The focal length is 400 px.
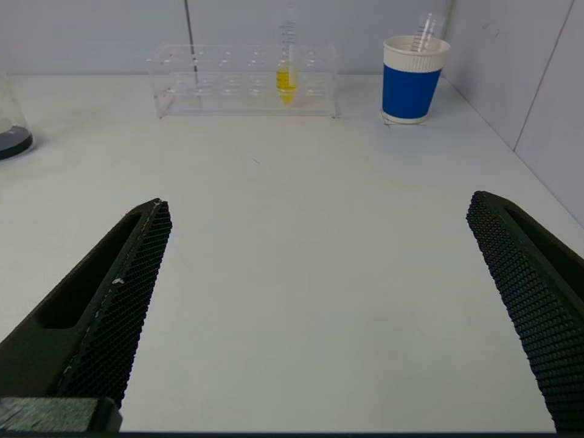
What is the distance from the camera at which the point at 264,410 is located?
0.217m

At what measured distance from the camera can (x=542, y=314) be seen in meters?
0.087

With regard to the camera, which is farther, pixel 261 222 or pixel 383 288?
pixel 261 222

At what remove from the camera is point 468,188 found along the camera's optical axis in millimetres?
394

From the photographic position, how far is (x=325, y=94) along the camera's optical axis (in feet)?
1.794

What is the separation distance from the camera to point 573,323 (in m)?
0.077

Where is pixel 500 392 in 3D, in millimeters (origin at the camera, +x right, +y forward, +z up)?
(120, 226, -100)

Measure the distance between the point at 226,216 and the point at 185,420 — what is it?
0.182 metres

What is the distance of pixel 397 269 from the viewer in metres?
0.305

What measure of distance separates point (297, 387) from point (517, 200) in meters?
0.285

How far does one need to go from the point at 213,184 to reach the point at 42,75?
1.571 ft

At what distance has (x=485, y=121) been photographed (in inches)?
20.31

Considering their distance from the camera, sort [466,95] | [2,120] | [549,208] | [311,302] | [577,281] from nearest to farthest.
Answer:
[577,281] → [311,302] → [549,208] → [2,120] → [466,95]

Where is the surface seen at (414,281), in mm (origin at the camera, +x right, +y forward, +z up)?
(91, 295, -47)

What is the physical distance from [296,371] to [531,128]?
14.24 inches

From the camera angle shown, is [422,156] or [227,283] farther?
[422,156]

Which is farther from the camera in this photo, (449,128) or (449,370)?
(449,128)

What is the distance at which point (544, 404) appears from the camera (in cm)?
22.0

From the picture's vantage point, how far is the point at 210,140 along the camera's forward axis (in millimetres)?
472

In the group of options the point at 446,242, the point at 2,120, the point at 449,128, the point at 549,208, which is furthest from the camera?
the point at 449,128

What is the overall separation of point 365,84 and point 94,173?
420mm

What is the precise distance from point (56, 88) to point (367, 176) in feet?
1.690

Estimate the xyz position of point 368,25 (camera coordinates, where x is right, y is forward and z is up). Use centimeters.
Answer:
(12.3, 63.7, 31.0)
